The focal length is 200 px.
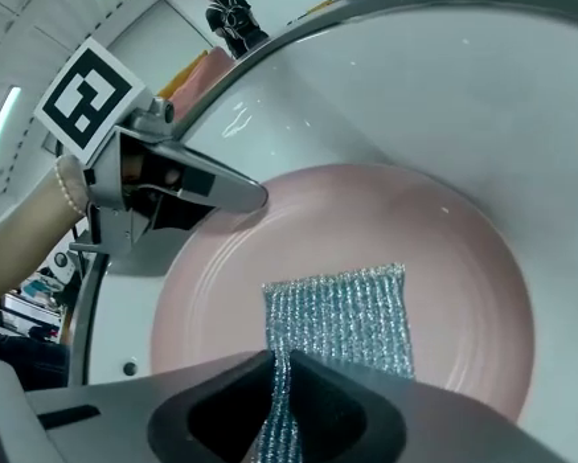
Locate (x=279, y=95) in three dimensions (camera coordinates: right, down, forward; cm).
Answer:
(-0.9, -15.5, 20.9)

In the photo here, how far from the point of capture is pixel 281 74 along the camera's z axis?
0.200 meters

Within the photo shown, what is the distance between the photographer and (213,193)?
155mm

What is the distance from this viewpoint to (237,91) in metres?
0.222

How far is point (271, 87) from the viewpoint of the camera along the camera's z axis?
21.1 centimetres

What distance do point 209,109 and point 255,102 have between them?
59mm

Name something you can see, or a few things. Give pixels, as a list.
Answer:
- plate [463,267]
- scrubber [339,318]

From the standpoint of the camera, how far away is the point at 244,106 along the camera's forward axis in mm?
226

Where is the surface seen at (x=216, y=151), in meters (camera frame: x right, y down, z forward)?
(-0.086, -0.098, 0.226)

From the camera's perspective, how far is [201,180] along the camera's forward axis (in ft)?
0.479

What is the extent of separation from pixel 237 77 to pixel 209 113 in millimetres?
57

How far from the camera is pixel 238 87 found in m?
0.221

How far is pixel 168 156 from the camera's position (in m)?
0.129
